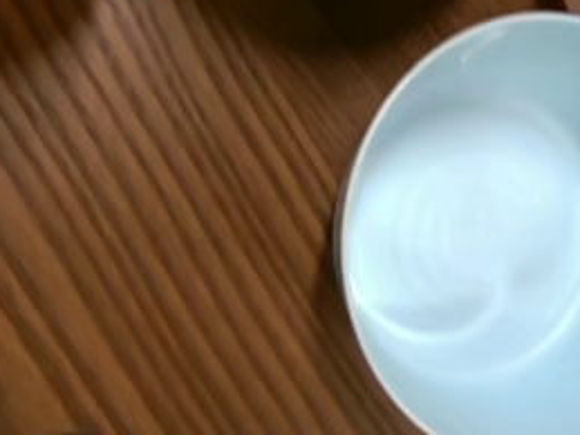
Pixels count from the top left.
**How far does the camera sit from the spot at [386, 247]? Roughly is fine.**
The camera is 22 cm from the spot at [386, 247].

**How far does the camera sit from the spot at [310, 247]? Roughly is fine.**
The camera is 22 cm from the spot at [310, 247].

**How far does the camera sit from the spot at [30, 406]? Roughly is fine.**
The camera is 20 cm from the spot at [30, 406].

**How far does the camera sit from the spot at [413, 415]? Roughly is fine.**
The camera is 19 cm from the spot at [413, 415].

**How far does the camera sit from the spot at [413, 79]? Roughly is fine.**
The camera is 20 cm from the spot at [413, 79].

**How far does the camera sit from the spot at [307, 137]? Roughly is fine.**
The camera is 22 cm from the spot at [307, 137].

